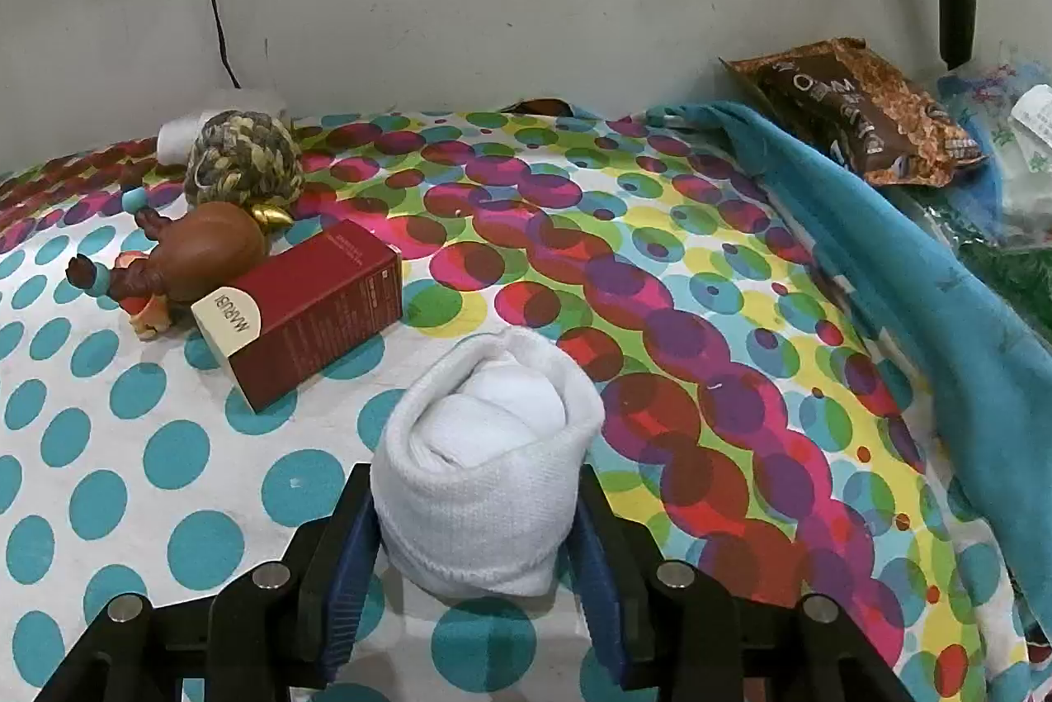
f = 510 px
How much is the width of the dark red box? about 1.5 in
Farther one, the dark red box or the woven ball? the woven ball
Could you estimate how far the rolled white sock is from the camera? about 3.5 in
